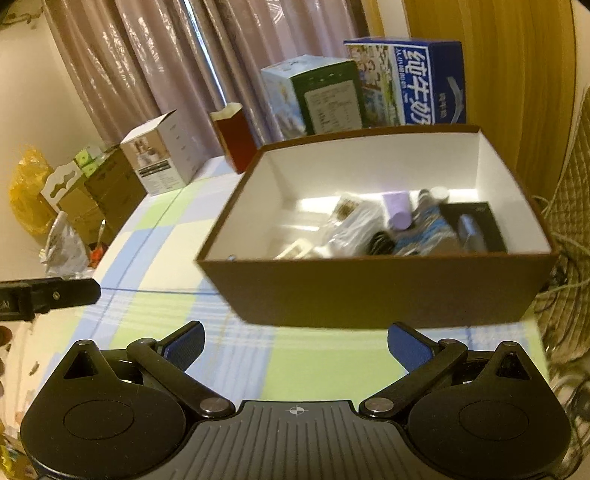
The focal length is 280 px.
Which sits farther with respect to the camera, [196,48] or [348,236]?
[196,48]

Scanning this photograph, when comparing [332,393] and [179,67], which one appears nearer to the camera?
[332,393]

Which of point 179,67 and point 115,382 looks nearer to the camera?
point 115,382

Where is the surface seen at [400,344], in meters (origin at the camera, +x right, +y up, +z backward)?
(0.046, -0.044, -0.109)

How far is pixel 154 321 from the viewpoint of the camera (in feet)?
1.28

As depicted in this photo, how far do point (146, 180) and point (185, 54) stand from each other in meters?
1.00

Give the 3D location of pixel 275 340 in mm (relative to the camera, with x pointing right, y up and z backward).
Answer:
(-23, -118, -315)

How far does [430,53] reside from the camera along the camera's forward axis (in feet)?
1.11

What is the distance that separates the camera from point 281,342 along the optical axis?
1.022ft

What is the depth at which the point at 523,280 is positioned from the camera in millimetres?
183

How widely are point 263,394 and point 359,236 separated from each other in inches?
8.32

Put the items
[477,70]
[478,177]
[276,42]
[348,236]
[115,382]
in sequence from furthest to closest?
[276,42], [477,70], [478,177], [348,236], [115,382]

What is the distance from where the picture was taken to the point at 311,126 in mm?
475

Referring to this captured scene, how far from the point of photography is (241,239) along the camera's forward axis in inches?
13.78

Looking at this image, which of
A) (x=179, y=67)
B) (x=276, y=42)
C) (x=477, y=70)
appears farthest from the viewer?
(x=179, y=67)

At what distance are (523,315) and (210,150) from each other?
5.730 feet

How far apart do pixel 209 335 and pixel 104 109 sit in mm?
1966

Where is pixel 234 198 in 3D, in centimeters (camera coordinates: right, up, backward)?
(-7.6, 5.3, -34.6)

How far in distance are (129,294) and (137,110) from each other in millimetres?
1488

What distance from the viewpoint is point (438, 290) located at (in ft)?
0.72

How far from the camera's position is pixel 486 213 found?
0.965ft

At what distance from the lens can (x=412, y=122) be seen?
0.48 m

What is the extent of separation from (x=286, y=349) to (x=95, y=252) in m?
1.16
